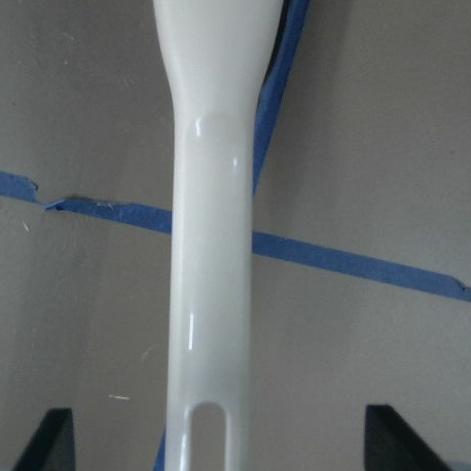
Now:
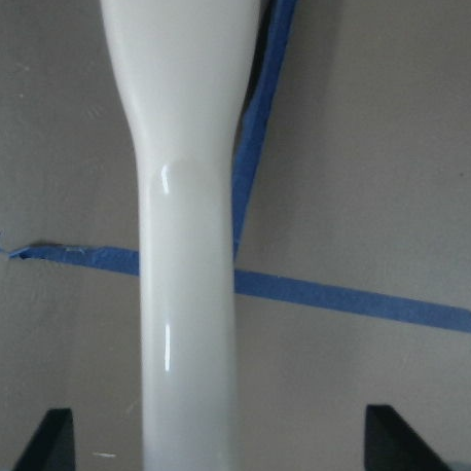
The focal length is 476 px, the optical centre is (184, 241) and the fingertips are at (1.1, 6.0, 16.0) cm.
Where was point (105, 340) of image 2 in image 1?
[126, 290]
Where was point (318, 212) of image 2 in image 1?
[323, 181]
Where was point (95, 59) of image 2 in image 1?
[132, 32]
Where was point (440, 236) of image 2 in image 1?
[431, 207]
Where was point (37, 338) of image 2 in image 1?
[65, 285]
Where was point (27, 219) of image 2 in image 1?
[63, 175]
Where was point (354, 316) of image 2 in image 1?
[351, 278]
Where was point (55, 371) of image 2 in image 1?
[79, 317]
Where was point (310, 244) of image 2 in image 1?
[315, 210]
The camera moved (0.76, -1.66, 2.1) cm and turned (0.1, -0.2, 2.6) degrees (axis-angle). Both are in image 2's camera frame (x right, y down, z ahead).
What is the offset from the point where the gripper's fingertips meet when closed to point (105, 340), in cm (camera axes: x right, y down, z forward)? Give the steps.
Match in image 1: (126, 290)
Lens distortion: small
Without the rotation = (126, 290) rotated by (-0.1, 0.2, -2.6) degrees = (130, 293)
Parallax in y = 293 − 340 = -47 px
Pixels from centre = 293 − 241 = 52 px
Depth = (focal length × move down − pixels from centre × move ahead) ÷ parallax = (476 × (-1.66) − 52 × 2.1) ÷ (-47) = (-790.16 − 109.2) ÷ (-47) = -899.36 ÷ (-47) = 19.1 cm
Right of the camera = (x − centre x) × depth ÷ focal length = (105 − 184) × 19.1 ÷ 476 = -3.2 cm
Down from the camera = (y − centre y) × depth ÷ focal length = (340 − 241) × 19.1 ÷ 476 = 4.0 cm
From the fingertips = (right, down, depth) − fingertips = (-3.2, 4.0, 19.1) − (1.1, 6.0, 16.0) = (-4.3, -2.0, 3.1) cm
If I closed now, would that point be between the fingertips? no
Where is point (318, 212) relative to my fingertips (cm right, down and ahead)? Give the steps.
Match in image 1: (323, 181)
Lens distortion: small
Without the rotation = (323, 181) rotated by (-0.1, 0.2, -2.6) degrees = (322, 175)
Parallax in y = 175 − 212 = -37 px
Pixels from centre = 175 − 241 = -66 px
Depth = (focal length × move down − pixels from centre × move ahead) ÷ parallax = (476 × (-1.66) − (-66) × 2.1) ÷ (-37) = (-790.16 − (-138.6)) ÷ (-37) = -651.56 ÷ (-37) = 17.6 cm
Right of the camera = (x − centre x) × depth ÷ focal length = (318 − 184) × 17.6 ÷ 476 = 5.0 cm
Down from the camera = (y − centre y) × depth ÷ focal length = (212 − 241) × 17.6 ÷ 476 = -1.1 cm
From the fingertips = (right, down, depth) − fingertips = (5.0, -1.1, 17.6) − (1.1, 6.0, 16.0) = (3.9, -7.1, 1.6) cm
If I closed now, would that point be between the fingertips? no
